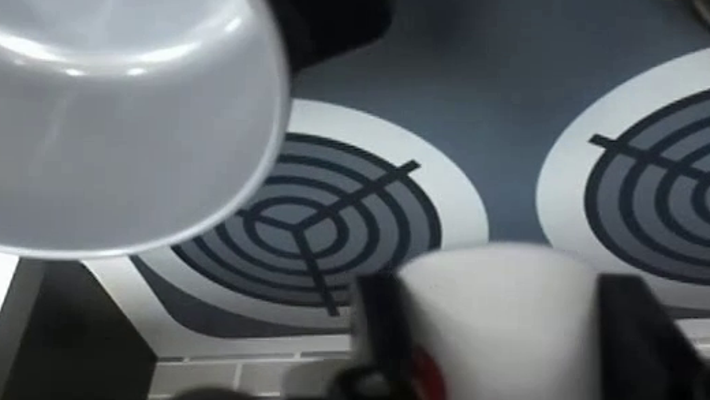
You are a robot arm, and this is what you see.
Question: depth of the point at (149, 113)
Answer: 24.8 cm

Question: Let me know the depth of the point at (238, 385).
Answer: 36.8 cm

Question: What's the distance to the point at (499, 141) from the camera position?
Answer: 27.4 cm

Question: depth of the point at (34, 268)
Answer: 32.0 cm

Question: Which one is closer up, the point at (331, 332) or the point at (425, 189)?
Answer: the point at (425, 189)

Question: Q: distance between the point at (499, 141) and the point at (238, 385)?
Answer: 15.1 cm

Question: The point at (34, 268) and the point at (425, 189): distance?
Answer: 12.9 cm

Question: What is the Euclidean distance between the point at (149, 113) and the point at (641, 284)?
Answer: 13.5 cm

